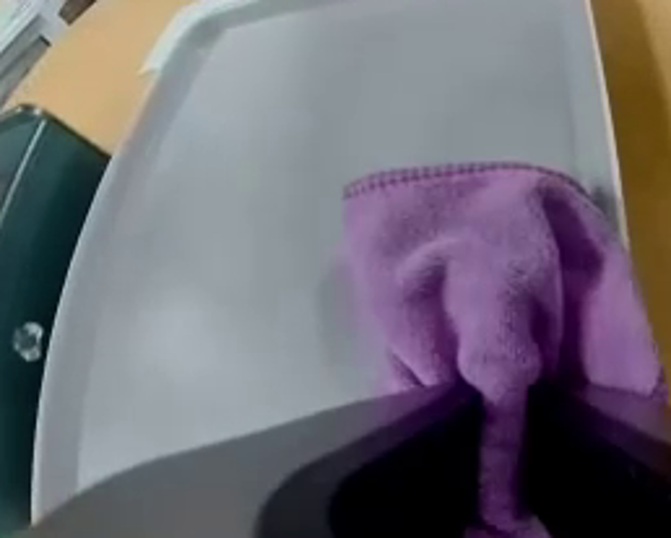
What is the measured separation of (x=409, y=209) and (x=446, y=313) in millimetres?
31

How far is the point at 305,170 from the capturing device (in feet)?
0.587

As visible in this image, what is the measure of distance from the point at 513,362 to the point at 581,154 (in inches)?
3.23

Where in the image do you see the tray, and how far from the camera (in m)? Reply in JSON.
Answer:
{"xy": [305, 133], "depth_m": 0.186}

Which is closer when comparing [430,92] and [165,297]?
[430,92]

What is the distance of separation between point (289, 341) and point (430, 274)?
7.2 cm

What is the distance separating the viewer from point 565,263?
3.90 inches

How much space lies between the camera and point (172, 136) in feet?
0.787

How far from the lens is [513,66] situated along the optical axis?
142mm

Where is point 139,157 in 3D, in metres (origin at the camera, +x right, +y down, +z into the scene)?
(-0.120, -0.061, 0.237)

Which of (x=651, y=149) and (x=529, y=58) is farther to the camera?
(x=529, y=58)

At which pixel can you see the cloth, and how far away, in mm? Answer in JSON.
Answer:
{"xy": [500, 271], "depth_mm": 97}

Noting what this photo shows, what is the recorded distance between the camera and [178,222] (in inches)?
8.28

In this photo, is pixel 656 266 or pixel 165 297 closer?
pixel 656 266

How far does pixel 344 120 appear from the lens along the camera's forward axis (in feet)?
0.581

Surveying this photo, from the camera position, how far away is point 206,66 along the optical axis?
251 millimetres

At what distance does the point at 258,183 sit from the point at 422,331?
117 millimetres

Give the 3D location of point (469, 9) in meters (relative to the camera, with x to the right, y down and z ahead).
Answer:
(0.059, -0.132, 0.163)

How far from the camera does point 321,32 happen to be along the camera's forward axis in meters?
0.208
